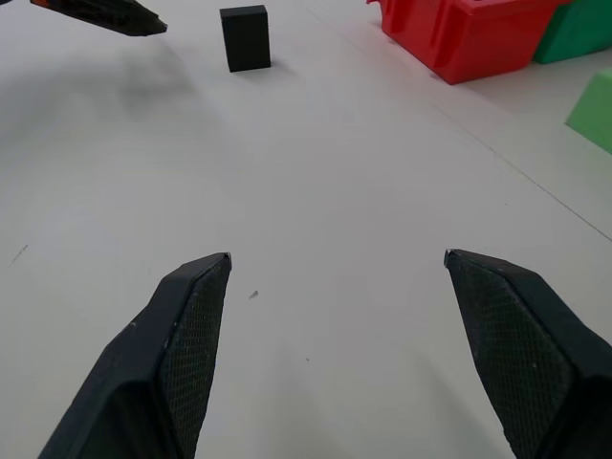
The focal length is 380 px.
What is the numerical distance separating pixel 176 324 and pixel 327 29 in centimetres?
48.3

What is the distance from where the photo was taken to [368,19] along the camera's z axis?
487 mm

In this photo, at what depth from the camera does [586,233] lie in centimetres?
25.5

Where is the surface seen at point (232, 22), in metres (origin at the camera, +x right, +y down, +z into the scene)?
(-0.065, -0.195, 0.353)

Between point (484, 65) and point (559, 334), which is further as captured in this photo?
point (484, 65)

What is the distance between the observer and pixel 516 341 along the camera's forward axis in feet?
0.228

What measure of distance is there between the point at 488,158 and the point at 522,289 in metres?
0.268

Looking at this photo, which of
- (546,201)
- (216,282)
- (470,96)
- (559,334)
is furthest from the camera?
(470,96)

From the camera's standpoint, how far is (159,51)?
1.371 feet

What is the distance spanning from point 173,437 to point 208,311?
2.6cm

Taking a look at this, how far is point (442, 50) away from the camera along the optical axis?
1.217ft

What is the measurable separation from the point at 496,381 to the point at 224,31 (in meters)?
0.375

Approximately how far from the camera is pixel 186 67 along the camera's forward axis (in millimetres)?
395

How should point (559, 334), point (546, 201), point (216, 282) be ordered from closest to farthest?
point (559, 334)
point (216, 282)
point (546, 201)

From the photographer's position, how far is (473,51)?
358 millimetres

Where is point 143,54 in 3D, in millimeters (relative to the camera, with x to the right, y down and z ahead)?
(-173, -192, 411)

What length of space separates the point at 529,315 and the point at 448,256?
3.7cm

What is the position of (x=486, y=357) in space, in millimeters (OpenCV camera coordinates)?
(40, 28, 81)

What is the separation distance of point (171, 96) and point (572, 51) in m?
0.433

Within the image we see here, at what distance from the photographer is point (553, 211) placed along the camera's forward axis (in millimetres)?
268

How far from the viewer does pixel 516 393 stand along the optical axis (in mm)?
70

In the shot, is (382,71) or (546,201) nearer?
(546,201)

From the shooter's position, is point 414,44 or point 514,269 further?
point 414,44
